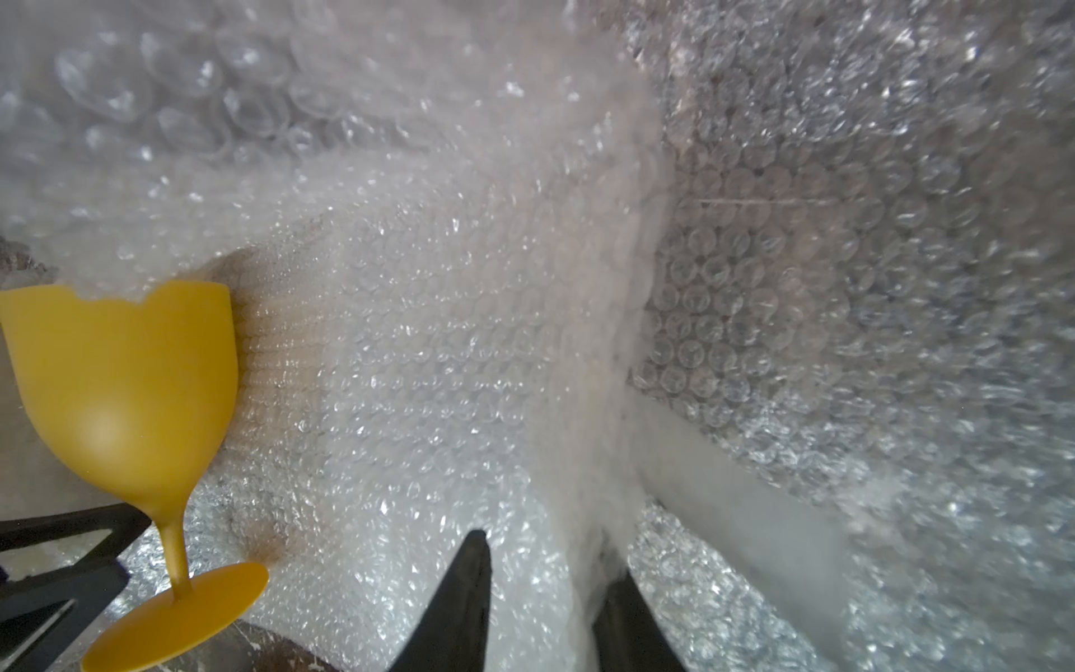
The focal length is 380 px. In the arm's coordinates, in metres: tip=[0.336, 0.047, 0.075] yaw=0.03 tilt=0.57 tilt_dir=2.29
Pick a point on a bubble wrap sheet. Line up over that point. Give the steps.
Bubble wrap sheet: at (856, 330)
Spot straight below the gripper: (595, 461)
Gap right in the image ~ 0.084 m
Gap up in the image ~ 0.052 m
Image right, in the arm's axes = (cos(yaw), sin(yaw)) = (cos(0.03), sin(0.03)) = (1.000, 0.030)
Image up, in the arm's axes = (-sin(yaw), cos(yaw)) = (-0.030, 1.000)
Move = gap right * image right + gap up * image up = 0.084 * (1.000, 0.030) + 0.052 * (-0.030, 1.000) = (0.082, 0.055) m
New position = tip + move = (0.336, 0.047) + (0.082, 0.055) = (0.418, 0.102) m
Distance to move = sqrt(0.082**2 + 0.055**2) = 0.099 m
Lined up before the move (within 0.02 m)? 0.099 >= 0.02, so no
